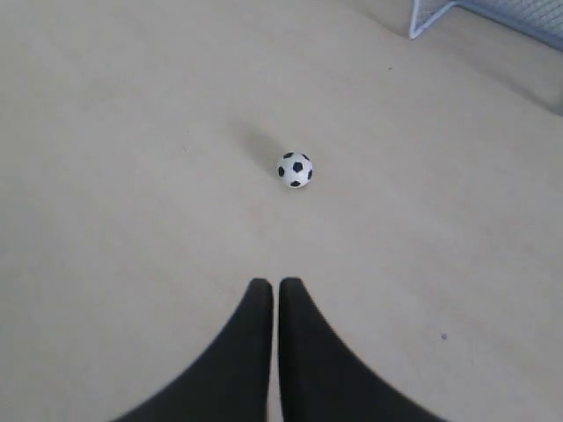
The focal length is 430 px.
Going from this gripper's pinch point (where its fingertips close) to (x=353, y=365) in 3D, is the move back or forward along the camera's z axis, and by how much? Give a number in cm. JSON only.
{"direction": "back", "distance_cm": 4.5}

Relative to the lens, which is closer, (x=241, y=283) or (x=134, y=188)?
(x=241, y=283)

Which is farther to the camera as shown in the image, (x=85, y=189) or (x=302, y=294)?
(x=85, y=189)

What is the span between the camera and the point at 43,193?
0.477 metres

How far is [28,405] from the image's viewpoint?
1.210 ft

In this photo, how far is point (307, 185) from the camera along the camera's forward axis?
0.441 meters

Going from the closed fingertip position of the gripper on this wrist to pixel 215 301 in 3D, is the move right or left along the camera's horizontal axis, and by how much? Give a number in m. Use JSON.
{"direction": "left", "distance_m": 0.057}

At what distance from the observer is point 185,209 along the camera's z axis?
44.5 centimetres

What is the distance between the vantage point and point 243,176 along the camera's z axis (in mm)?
456

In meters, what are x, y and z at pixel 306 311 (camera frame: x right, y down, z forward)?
(0.006, 0.026, 0.095)

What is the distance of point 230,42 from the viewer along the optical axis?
0.561 m

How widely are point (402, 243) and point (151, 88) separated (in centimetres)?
35.2

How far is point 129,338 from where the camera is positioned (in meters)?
0.386

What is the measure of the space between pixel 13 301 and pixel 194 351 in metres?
0.190

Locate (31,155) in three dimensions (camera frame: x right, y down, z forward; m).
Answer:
(-0.288, -0.044, 0.508)

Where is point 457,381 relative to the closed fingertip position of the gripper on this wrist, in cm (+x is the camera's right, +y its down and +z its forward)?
(13.7, 11.4, 21.6)

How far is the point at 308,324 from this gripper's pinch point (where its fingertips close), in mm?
32

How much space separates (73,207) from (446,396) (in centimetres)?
39.4

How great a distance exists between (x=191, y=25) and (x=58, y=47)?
0.609ft

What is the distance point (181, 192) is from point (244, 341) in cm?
38.6

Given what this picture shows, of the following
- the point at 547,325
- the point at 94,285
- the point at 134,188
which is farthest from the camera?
the point at 134,188

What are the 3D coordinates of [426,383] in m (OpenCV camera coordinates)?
(0.113, 0.148, 0.339)

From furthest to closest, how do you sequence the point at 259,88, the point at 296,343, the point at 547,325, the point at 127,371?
the point at 259,88
the point at 127,371
the point at 547,325
the point at 296,343

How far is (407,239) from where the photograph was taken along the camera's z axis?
39.8 cm

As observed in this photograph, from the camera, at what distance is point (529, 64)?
1.578 feet

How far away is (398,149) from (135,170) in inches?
11.14

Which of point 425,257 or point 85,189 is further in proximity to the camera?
point 85,189
